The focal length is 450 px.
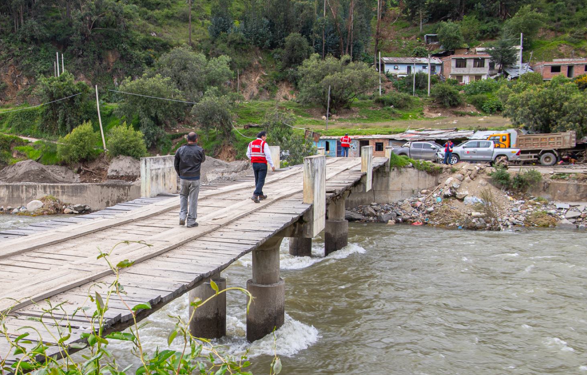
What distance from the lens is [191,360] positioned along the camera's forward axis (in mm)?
2375

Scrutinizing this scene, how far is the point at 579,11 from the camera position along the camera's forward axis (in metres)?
62.0

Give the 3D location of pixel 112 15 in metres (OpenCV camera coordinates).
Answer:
(-18.73, -17.76, 46.38)

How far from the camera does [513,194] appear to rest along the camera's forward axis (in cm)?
2051

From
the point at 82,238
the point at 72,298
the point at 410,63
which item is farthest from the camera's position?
the point at 410,63

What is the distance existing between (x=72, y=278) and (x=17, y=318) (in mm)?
1414

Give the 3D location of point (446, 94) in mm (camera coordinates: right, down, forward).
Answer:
(14462, -8802, 42116)

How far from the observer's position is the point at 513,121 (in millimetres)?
27262

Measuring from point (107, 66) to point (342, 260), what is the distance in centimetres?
4103

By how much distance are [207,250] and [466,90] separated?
44.6m

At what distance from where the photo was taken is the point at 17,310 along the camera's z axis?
12.9 ft

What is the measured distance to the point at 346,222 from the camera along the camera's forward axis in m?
15.8

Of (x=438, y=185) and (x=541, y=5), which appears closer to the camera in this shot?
(x=438, y=185)

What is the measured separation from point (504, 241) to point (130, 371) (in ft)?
43.7

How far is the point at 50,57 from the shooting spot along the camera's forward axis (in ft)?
145

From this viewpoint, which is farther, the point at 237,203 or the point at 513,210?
the point at 513,210

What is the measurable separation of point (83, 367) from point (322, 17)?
181 feet

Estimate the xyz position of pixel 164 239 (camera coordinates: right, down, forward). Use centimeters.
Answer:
(-183, 74, 639)

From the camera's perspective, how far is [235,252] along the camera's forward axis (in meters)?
5.79

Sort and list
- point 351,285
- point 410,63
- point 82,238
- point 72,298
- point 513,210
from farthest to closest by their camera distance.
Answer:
point 410,63
point 513,210
point 351,285
point 82,238
point 72,298

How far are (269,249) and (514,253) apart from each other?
9847 millimetres

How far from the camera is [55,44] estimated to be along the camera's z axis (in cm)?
4553

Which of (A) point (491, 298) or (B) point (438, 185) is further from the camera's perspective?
(B) point (438, 185)
